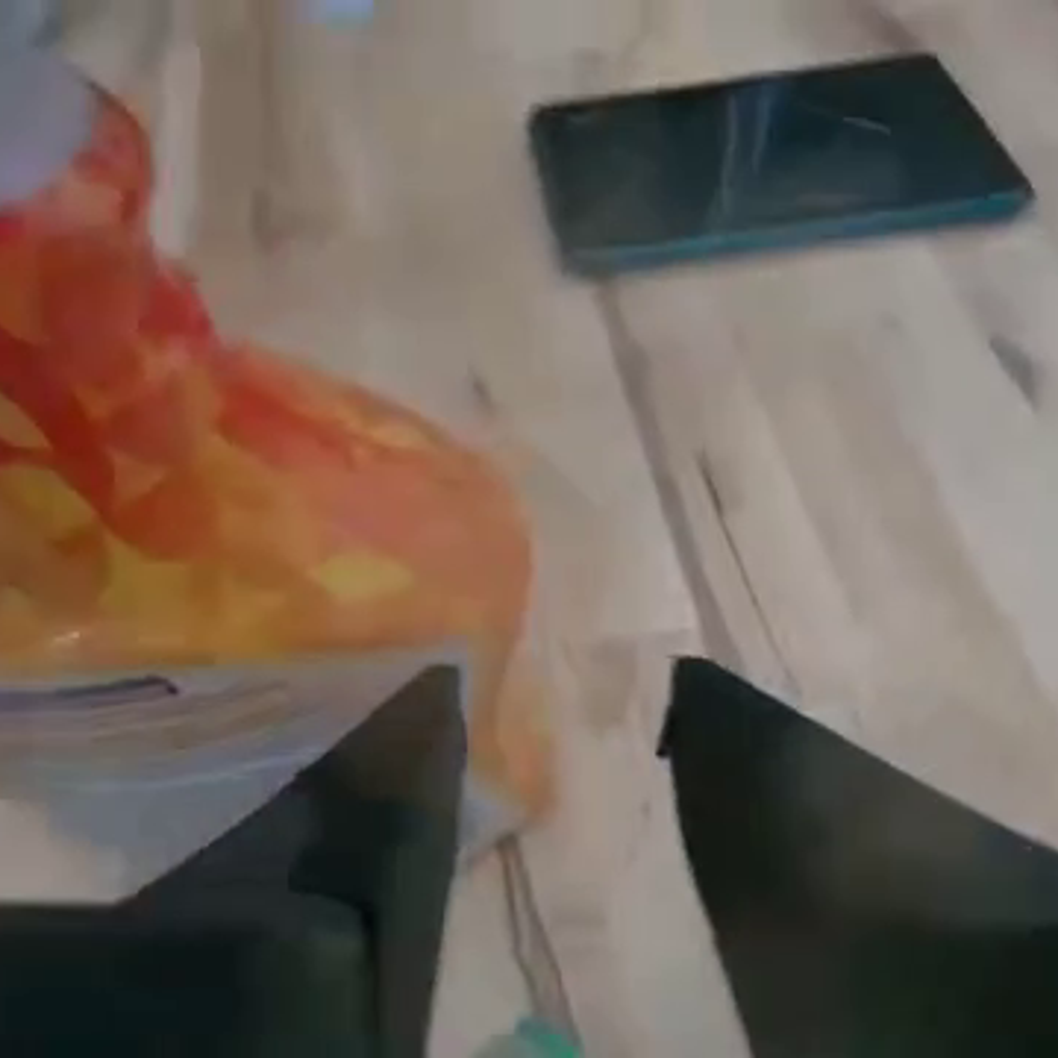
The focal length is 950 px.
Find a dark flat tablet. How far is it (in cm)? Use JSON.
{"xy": [777, 160], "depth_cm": 39.8}
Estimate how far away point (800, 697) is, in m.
0.269
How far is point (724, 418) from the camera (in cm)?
33.1
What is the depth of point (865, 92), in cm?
42.1
